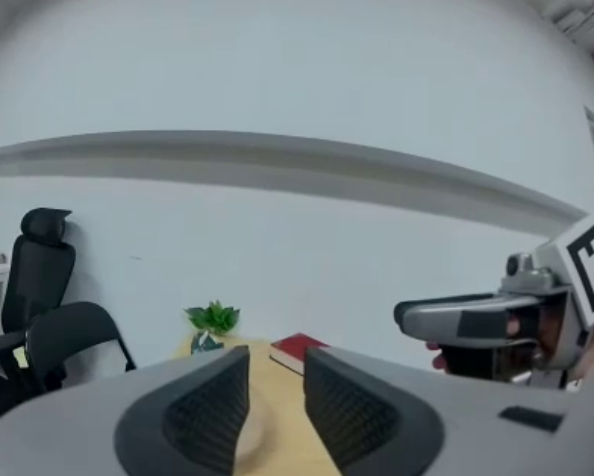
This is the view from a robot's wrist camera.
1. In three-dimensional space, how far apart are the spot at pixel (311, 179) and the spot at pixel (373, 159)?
25.5 centimetres
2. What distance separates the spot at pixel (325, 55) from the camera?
71.7 centimetres
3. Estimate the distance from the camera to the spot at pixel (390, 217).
89.6 centimetres
